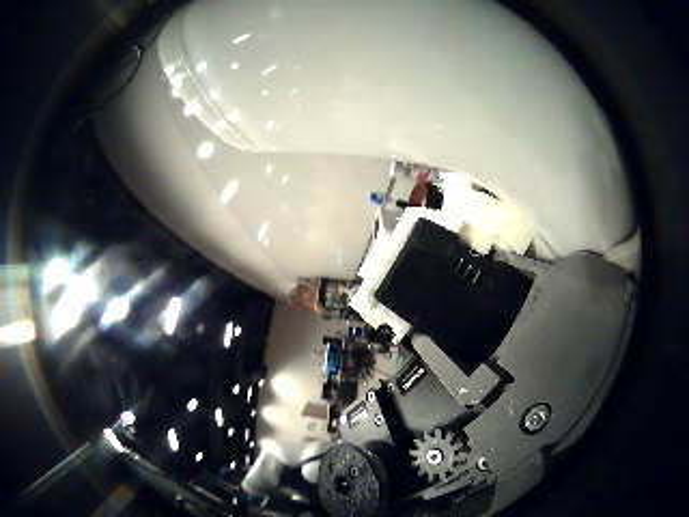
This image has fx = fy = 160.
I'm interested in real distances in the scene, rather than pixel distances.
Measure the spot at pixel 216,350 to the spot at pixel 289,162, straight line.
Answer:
The segment joining the spot at pixel 216,350 and the spot at pixel 289,162 has a length of 4.71 metres.
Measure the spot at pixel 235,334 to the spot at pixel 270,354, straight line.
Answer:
The segment joining the spot at pixel 235,334 and the spot at pixel 270,354 has a length of 2.11 metres.
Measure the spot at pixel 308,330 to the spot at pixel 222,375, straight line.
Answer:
The segment joining the spot at pixel 308,330 and the spot at pixel 222,375 has a length of 3.37 metres.
